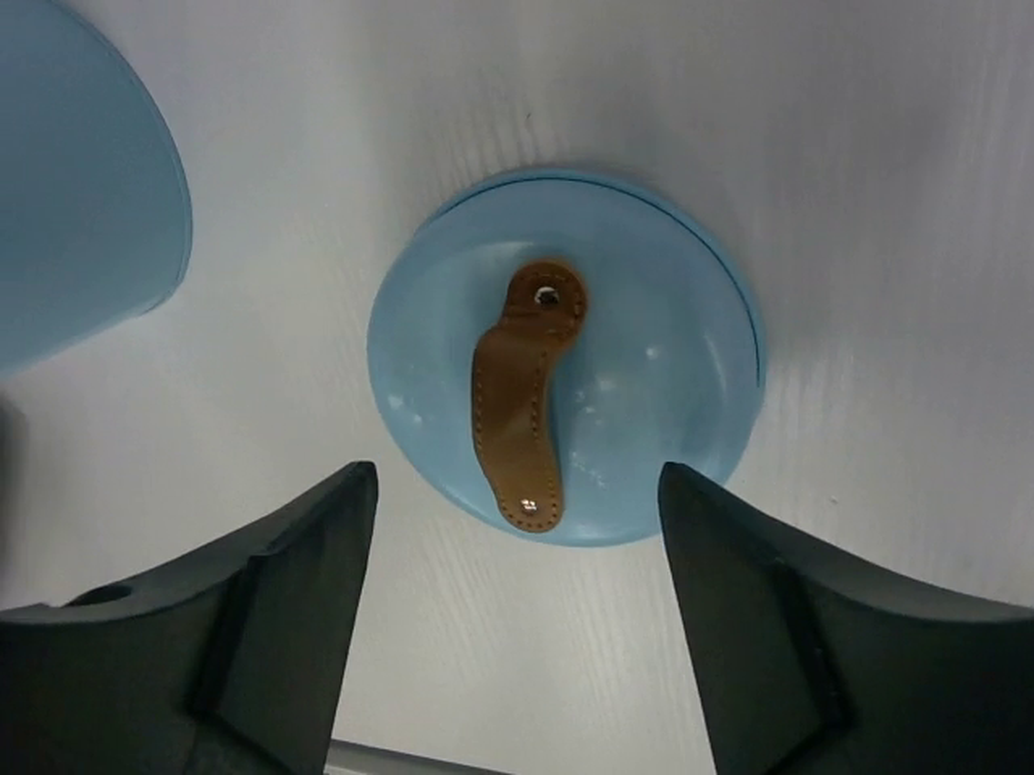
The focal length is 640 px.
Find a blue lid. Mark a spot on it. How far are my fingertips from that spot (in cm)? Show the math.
Where the fingertips would meet: at (515, 477), depth ≈ 14.9 cm
Blue lid: at (658, 383), depth ≈ 15.4 cm
Forward = object depth − fingertip depth = 15.4 − 14.9 = 0.5 cm
Right of the fingertips ≈ 3.5 cm
Down from the fingertips ≈ -2.2 cm
Total distance = √(forward² + right² + down²) = √(0.5² + 3.5² + (-2.2)²) = 4.2 cm
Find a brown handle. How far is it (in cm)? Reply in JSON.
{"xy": [519, 351], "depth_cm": 14.6}
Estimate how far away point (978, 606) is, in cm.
6.7
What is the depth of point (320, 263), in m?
0.194
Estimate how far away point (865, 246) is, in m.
0.146
